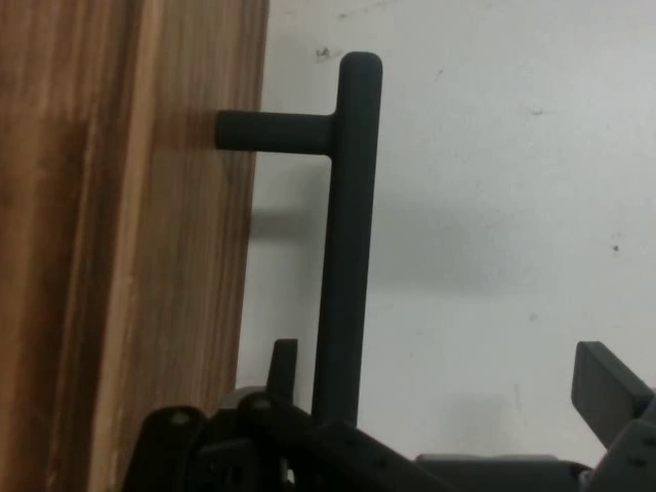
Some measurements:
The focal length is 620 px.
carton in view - False.
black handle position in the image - (x=347, y=246)
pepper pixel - No pepper visible.
